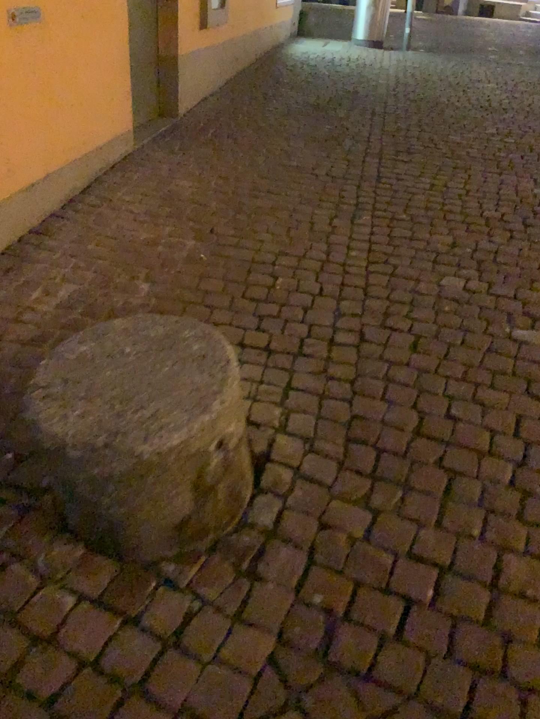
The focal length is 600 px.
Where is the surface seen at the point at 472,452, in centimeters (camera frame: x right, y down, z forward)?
(60, 30, 175)

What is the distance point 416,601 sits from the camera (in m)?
1.35

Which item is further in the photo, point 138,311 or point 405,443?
point 138,311

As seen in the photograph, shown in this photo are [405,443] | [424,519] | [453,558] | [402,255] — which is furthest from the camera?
[402,255]

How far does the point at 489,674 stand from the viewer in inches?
47.9

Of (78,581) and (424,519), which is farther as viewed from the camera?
(424,519)

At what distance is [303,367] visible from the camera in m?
2.06

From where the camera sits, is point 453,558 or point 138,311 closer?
point 453,558

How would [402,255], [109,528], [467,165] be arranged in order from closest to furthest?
[109,528]
[402,255]
[467,165]

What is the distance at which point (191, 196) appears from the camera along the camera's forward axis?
10.6ft

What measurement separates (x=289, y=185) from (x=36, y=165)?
4.80ft

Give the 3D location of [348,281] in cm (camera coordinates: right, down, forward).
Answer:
(35, -31, 262)

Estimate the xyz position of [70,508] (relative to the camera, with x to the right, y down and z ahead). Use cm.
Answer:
(-46, 36, 138)

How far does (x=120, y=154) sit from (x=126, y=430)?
9.44ft

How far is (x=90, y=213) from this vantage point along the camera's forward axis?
2932 millimetres

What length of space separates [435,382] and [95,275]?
140 cm

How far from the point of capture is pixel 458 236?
3.08 m

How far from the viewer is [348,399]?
194 centimetres

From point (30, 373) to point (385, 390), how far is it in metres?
1.14

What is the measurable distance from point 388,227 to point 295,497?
1954 millimetres

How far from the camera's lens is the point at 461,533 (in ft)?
4.95

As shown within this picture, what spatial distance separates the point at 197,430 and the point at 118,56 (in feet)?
9.66

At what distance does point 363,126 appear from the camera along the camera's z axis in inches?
195
